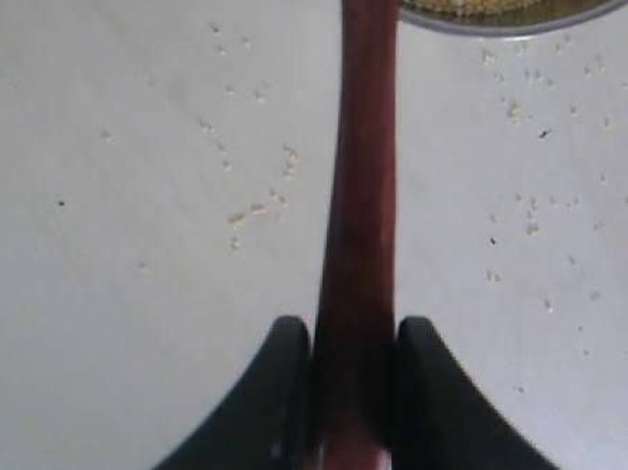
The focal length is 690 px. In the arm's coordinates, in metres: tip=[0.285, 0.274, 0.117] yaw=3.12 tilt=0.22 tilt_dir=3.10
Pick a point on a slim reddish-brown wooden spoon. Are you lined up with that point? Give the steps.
Slim reddish-brown wooden spoon: pixel (347, 467)
Spot straight below the gripper: (351, 367)
Gap right in the image ~ -0.005 m
Gap up in the image ~ -0.005 m
Image right, in the arm's axes = (cos(yaw), sin(yaw)) = (cos(3.12), sin(3.12)) = (-1.000, 0.022)
Image up, in the arm's axes = (-sin(yaw), cos(yaw)) = (-0.022, -1.000)
Move = gap right * image right + gap up * image up = -0.005 * (-1.000, 0.022) + (-0.005) * (-0.022, -1.000) = (0.005, 0.005) m
New position = tip + move = (0.285, 0.274) + (0.005, 0.005) = (0.290, 0.279) m
Distance to move = sqrt(0.005**2 + 0.005**2) = 0.007 m
Lined up (within 0.02 m)? 0.007 < 0.02, so yes
